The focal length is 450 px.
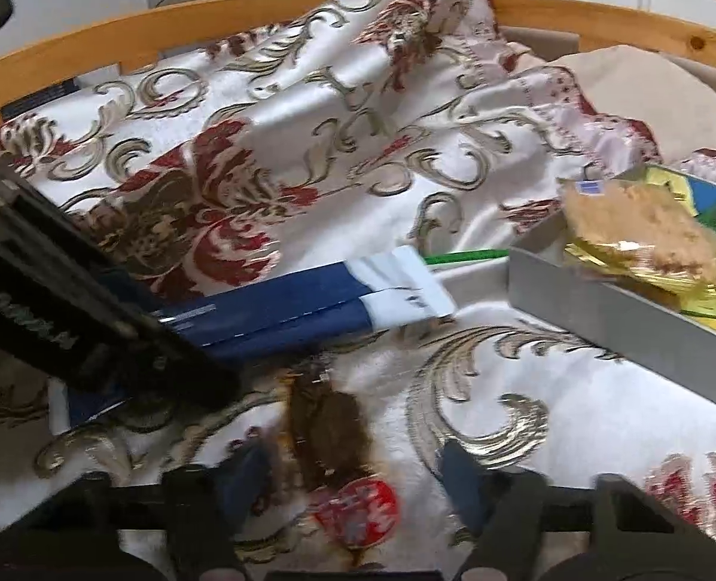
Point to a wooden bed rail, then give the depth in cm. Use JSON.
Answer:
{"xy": [588, 15], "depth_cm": 49.0}

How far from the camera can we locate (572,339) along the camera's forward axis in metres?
0.201

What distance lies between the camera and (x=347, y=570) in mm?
122

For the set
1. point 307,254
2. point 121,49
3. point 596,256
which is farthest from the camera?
point 121,49

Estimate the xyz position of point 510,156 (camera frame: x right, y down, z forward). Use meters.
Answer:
(0.126, -0.114, 0.347)

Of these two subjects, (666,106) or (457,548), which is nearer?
(457,548)

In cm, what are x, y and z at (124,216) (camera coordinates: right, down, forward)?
(-12.7, -4.3, 21.9)

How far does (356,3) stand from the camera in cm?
44.9

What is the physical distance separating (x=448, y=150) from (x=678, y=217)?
0.557ft

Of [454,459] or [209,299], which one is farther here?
[209,299]

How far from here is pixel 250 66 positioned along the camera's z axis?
357 mm

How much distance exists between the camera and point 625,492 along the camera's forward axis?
7.4 cm

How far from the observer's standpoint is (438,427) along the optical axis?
16.0 cm

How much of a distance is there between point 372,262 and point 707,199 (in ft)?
1.078

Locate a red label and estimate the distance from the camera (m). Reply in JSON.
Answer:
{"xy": [375, 512], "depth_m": 0.137}

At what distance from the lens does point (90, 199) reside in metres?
0.246

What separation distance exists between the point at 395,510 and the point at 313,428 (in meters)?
0.043

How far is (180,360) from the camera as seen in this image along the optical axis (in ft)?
0.436

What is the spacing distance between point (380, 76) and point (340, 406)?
0.308m
